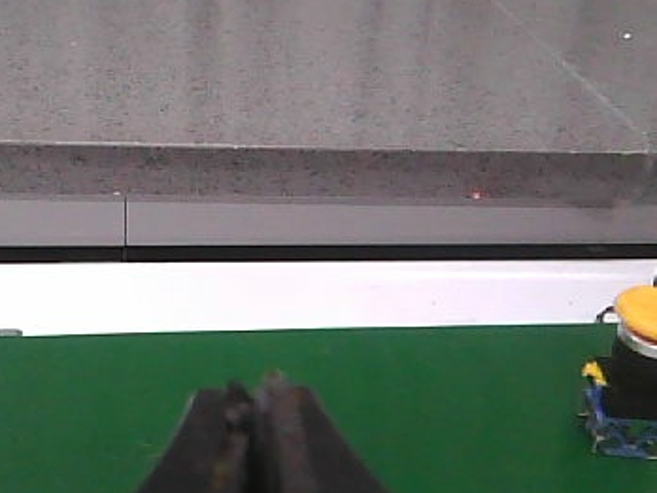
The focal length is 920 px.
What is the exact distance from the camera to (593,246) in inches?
28.97

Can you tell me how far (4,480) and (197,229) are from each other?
30.3 centimetres

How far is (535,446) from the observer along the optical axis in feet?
1.434

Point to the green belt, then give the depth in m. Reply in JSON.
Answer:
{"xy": [119, 437], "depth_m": 0.413}

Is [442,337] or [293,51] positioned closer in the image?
[442,337]

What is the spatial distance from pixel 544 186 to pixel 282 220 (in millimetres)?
190

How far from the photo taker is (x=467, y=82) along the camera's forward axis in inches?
30.39

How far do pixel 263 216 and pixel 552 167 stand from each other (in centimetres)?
20.8

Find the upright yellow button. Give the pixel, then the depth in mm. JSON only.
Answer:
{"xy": [640, 376], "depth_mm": 423}

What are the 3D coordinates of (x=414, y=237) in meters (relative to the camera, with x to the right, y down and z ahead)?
(0.064, -0.007, 0.701)

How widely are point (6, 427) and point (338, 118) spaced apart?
36.0 centimetres

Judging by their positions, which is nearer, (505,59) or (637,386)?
(637,386)

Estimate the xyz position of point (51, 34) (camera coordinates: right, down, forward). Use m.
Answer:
(-0.234, -0.179, 0.768)

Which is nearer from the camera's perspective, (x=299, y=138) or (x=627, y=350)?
(x=627, y=350)

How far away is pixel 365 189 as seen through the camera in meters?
0.659

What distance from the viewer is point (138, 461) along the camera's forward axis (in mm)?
401

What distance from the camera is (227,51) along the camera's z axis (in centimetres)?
77.6

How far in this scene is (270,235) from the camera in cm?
67.6

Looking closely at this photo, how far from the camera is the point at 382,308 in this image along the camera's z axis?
2.109ft
